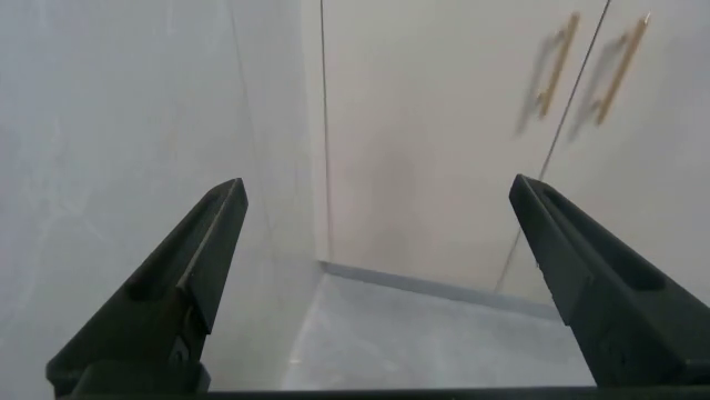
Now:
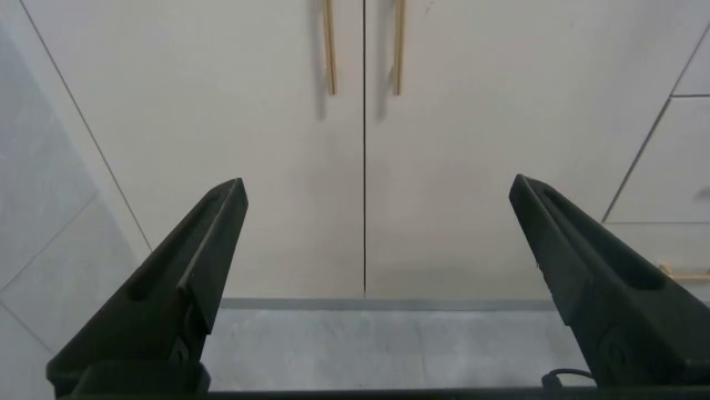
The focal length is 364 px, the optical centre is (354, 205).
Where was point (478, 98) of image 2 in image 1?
[666, 132]
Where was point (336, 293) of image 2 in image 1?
[473, 283]
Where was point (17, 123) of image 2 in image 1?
[292, 109]
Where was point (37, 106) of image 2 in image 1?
[300, 97]
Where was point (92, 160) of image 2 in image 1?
[317, 142]
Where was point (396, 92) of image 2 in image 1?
[599, 121]
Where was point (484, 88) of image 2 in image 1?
[675, 124]
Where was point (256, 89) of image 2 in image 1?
[474, 103]
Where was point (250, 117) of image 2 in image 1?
[459, 124]
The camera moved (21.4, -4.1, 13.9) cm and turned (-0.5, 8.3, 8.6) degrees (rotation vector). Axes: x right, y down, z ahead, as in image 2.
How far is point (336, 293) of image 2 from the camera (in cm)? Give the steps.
Same point in image 1: (473, 283)
Lens distortion: small
Without the rotation = (473, 283) rotated by (0.5, -8.3, -8.6) degrees = (426, 263)
Disparity in x = 426 - 336 = 90 px
Pixels from centre = 426 - 354 = 72 px
Depth = (focal length * move right - pixels from centre * move ahead) / disparity = (364 * 21.4 - 72 * 13.9) / 90 = (7789.6 - 1000.8) / 90 = 6788.8 / 90 = 75.4 cm
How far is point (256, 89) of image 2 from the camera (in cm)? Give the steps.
Same point in image 1: (474, 103)
Lens distortion: small
Without the rotation = (474, 103) rotated by (0.5, -8.3, -8.6) degrees = (402, 91)
Disparity in x = 402 - 256 = 146 px
Pixels from centre = 402 - 354 = 48 px
Depth = (focal length * move right - pixels from centre * move ahead) / disparity = (364 * 21.4 - 48 * 13.9) / 146 = (7789.6 - 667.2) / 146 = 7122.4 / 146 = 48.8 cm
